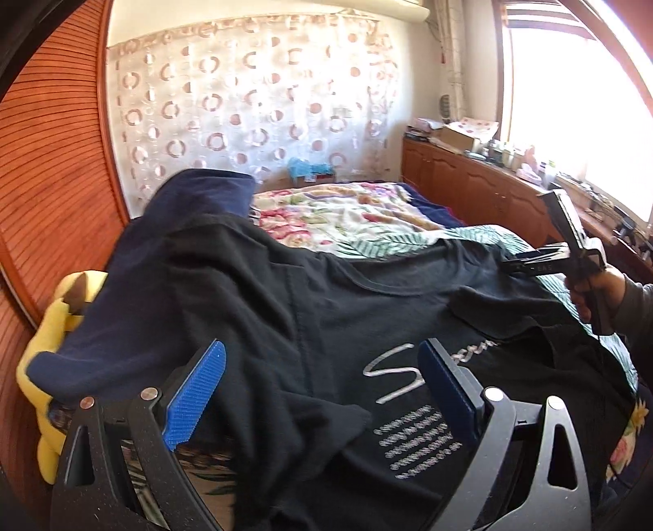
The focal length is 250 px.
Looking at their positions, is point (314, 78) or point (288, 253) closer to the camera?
point (288, 253)

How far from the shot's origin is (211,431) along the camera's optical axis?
0.108 metres

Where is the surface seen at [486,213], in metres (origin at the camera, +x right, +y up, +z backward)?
(1.064, 0.396, -1.347)

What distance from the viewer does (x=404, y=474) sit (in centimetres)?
13.2

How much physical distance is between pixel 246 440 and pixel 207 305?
83 mm

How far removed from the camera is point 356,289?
281mm

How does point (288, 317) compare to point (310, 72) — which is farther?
point (310, 72)

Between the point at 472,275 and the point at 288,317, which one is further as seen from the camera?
the point at 472,275

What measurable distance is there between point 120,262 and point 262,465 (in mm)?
235

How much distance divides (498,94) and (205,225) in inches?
85.36

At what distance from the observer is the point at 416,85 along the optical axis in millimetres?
1635

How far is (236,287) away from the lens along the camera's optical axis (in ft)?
0.562

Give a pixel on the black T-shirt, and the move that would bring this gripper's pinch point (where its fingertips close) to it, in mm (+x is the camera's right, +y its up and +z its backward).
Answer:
(327, 311), offset (6, 0, -113)

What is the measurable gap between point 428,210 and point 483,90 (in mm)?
1344

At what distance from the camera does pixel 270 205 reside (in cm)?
116.1

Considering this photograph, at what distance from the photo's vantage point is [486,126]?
136.2 centimetres

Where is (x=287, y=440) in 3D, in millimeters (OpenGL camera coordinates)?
(-19, -92, -118)

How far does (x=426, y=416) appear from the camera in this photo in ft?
0.543
